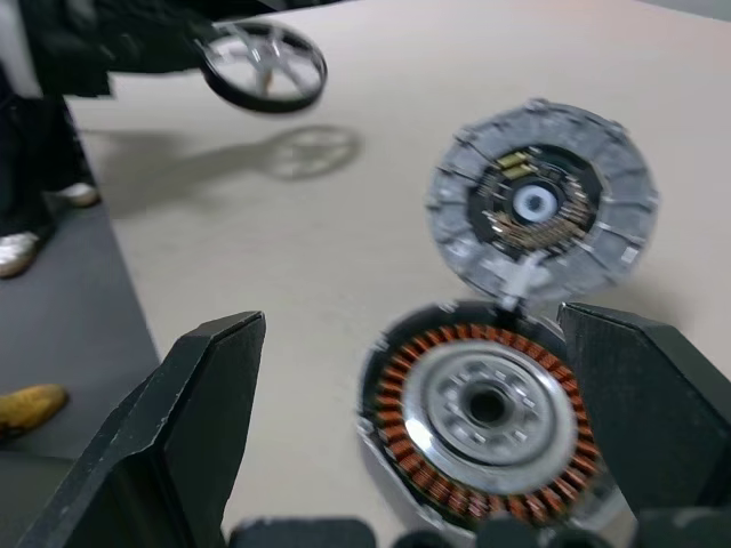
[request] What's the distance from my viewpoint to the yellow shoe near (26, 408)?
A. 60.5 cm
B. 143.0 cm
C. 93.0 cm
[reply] C
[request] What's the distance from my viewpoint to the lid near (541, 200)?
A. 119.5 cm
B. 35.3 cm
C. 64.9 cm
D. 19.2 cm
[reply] D
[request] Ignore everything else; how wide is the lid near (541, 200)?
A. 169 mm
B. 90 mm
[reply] B
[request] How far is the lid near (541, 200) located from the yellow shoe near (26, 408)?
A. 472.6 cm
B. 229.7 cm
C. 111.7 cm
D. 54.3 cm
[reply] C
